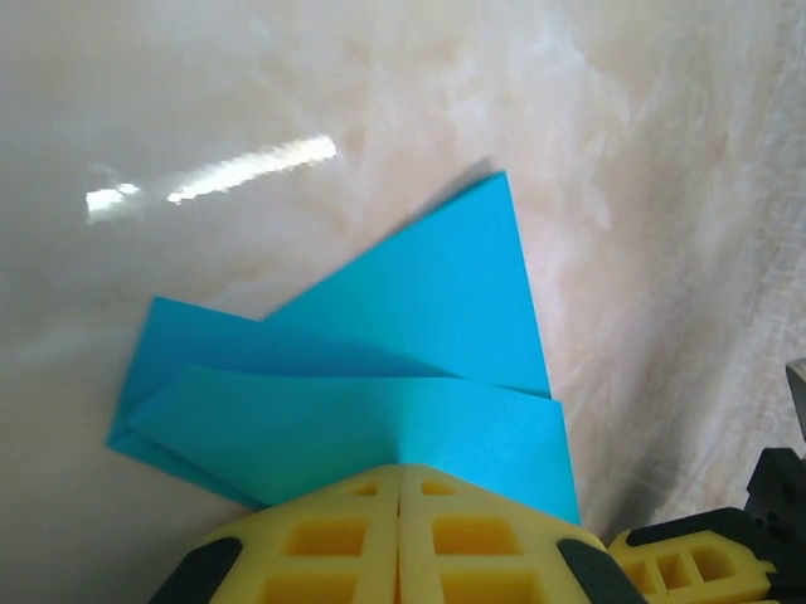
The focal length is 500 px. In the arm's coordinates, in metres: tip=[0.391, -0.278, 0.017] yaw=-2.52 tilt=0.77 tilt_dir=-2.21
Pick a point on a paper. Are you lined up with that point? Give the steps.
Paper: pixel (416, 327)
Spot straight below the gripper: (395, 484)
Offset right in the image ≈ 0.004 m
Offset up in the image ≈ 0.031 m
Image right, in the arm's axes = (cos(yaw), sin(yaw)) = (cos(-2.52), sin(-2.52)) = (-0.813, -0.582)
Image up, in the arm's axes = (-sin(yaw), cos(yaw)) = (0.582, -0.813)
Move = offset right · image right + offset up · image up = 0.004 · (-0.813, -0.582) + 0.031 · (0.582, -0.813) = (0.015, -0.028) m
Goal = tip + move = (0.391, -0.278) + (0.015, -0.028) = (0.406, -0.306) m
Distance to move = √(0.015² + (-0.028)²) = 0.032 m
Lined up (within 0.02 m)? 0.032 ≥ 0.02, so no
